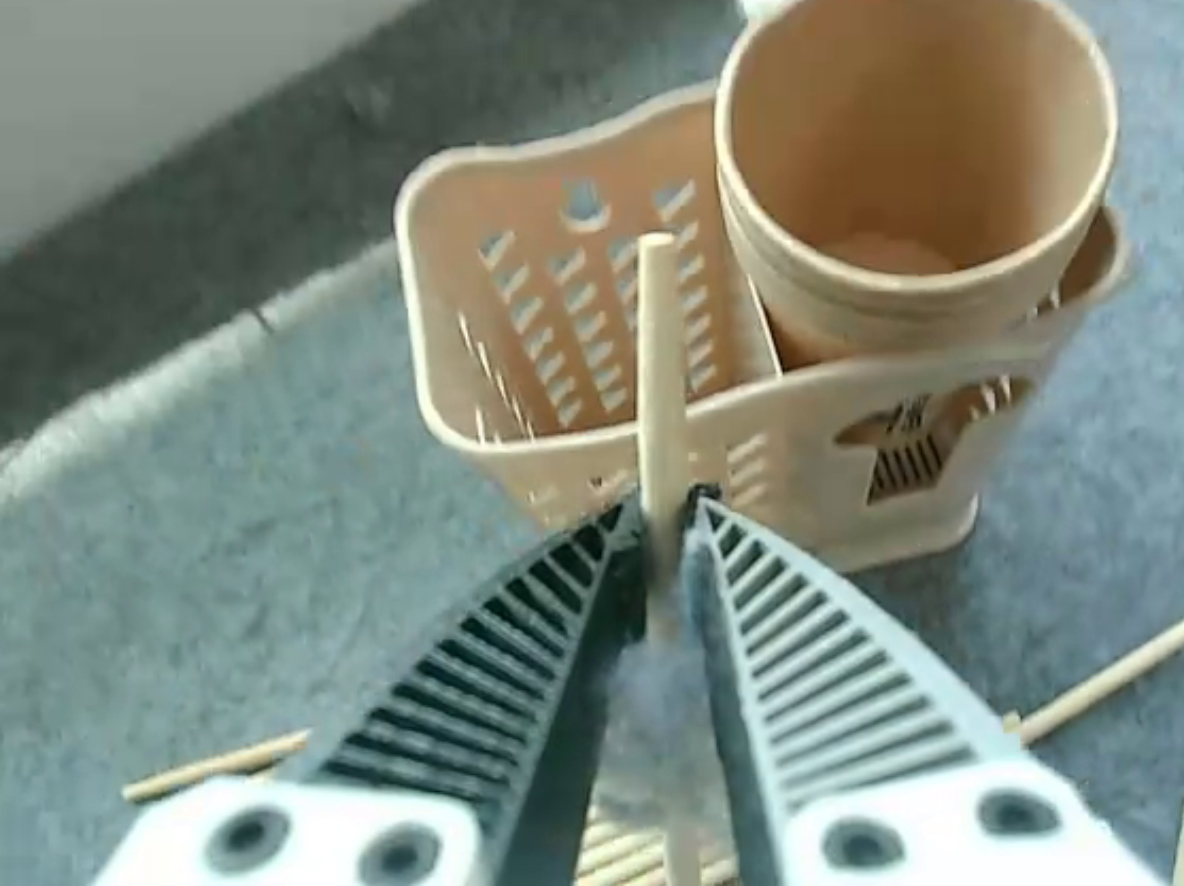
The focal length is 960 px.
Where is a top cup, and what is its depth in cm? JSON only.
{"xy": [919, 120], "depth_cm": 22.2}
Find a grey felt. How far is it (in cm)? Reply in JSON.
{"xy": [224, 547], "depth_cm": 35.4}
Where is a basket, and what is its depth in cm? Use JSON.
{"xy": [861, 459], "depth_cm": 24.0}
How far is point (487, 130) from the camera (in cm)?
42.9
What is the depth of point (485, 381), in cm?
24.1
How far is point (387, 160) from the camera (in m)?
0.428
